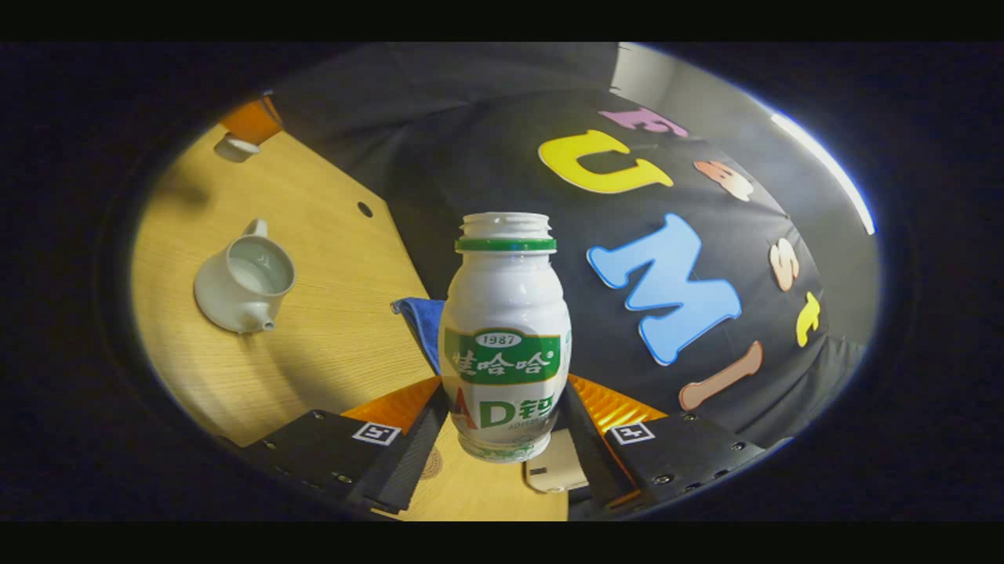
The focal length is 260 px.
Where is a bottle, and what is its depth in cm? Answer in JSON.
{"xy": [507, 323], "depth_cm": 9.3}
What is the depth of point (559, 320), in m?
0.102
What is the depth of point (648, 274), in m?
0.456
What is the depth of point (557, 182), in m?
0.523
